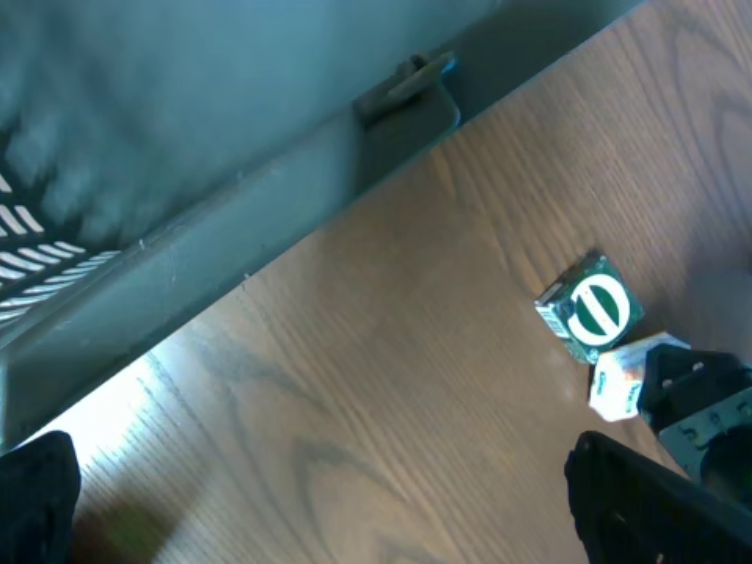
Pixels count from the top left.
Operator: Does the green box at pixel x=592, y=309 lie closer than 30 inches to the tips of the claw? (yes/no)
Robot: yes
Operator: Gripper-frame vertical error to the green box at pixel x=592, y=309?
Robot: 4.8 inches down
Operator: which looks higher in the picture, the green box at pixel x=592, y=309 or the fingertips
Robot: the green box at pixel x=592, y=309
